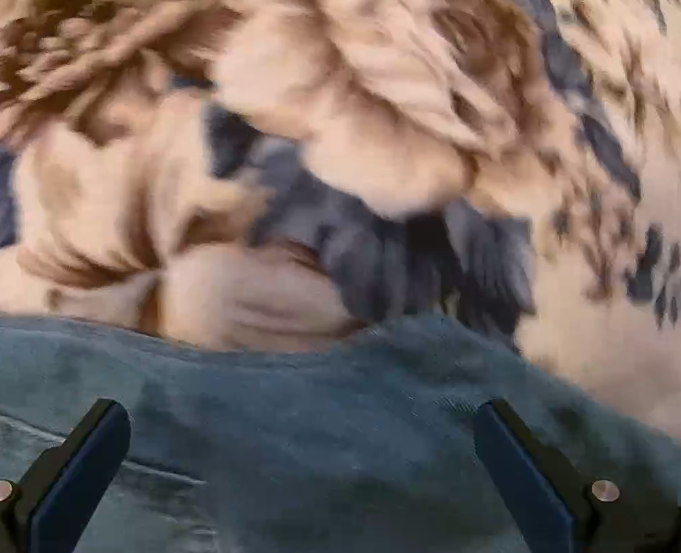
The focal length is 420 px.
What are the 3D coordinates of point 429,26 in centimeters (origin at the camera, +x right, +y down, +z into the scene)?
(4.8, -12.6, 17.9)

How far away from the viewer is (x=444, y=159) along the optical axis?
17.1 centimetres

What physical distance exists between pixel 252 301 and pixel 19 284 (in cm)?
10.5

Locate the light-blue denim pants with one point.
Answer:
(271, 498)

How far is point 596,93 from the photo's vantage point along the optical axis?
0.640 feet

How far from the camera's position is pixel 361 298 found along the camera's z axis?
0.158m

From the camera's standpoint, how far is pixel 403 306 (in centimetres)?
16.1

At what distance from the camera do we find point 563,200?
0.178 m

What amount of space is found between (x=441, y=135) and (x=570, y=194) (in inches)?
2.85

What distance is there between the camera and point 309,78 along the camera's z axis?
0.543 ft

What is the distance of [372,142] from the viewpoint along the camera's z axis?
0.544ft

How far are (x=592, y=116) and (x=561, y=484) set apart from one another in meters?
0.205

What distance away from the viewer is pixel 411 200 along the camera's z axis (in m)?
0.166

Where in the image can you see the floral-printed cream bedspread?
[298,91]

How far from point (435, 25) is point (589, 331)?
0.168 meters

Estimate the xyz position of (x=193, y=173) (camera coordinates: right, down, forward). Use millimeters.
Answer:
(-59, -42, 156)
